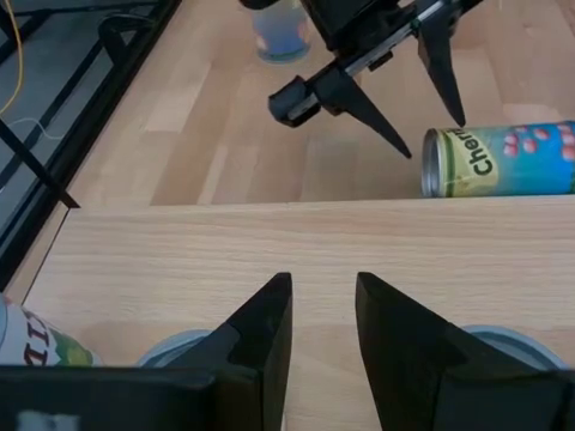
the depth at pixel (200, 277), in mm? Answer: 256mm from the camera.
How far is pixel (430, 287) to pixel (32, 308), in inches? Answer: Close to 10.2in.
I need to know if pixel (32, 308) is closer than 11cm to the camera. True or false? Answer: False
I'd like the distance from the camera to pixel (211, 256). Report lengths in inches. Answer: The depth is 10.4in.
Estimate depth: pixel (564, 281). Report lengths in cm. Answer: Its depth is about 22.3cm.
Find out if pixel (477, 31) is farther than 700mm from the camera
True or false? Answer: False
